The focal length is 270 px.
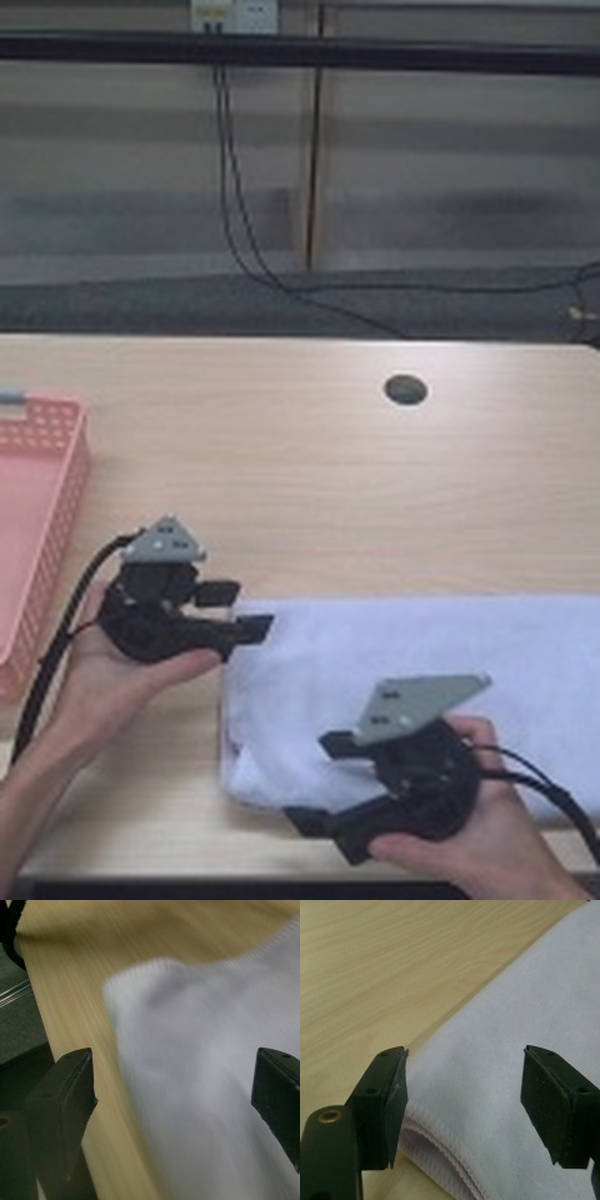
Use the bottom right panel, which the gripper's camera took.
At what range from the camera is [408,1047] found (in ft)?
0.567

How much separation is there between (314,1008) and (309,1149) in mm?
136

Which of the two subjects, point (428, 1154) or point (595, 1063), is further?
point (595, 1063)

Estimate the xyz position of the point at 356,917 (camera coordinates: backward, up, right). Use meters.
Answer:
(-0.237, 0.117, -0.083)

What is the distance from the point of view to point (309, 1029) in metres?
0.161

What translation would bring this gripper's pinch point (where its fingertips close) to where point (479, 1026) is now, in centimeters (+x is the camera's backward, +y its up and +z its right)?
(-6.4, 2.3, 1.4)

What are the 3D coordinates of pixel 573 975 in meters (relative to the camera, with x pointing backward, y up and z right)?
(-0.243, 0.066, 0.108)

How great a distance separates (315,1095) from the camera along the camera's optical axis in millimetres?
140

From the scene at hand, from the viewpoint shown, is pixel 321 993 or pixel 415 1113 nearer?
pixel 415 1113

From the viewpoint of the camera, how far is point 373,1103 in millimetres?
70

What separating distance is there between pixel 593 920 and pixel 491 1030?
0.229 meters

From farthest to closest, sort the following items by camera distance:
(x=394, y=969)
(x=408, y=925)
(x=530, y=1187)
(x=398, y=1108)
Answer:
(x=408, y=925)
(x=394, y=969)
(x=530, y=1187)
(x=398, y=1108)

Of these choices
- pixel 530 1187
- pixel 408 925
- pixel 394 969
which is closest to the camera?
pixel 530 1187

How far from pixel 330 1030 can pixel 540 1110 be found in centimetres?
13.2

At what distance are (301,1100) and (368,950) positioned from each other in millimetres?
134

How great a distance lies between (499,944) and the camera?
273 millimetres

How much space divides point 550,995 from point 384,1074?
0.588 ft

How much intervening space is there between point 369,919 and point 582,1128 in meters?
0.243

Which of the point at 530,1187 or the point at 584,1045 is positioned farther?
the point at 584,1045

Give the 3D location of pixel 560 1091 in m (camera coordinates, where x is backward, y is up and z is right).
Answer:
(-0.077, -0.012, 0.031)

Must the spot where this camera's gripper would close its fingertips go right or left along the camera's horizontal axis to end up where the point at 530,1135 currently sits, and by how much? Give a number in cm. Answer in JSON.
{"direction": "right", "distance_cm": 3.6}

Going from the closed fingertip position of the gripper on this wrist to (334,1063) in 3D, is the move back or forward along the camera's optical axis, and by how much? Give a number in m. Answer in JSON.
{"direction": "forward", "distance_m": 0.039}

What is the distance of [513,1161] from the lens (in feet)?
0.399

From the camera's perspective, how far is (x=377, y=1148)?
7.2 cm

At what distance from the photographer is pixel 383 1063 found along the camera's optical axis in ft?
0.290

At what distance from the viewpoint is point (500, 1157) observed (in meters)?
0.119

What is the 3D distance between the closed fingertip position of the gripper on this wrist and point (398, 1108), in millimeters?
39
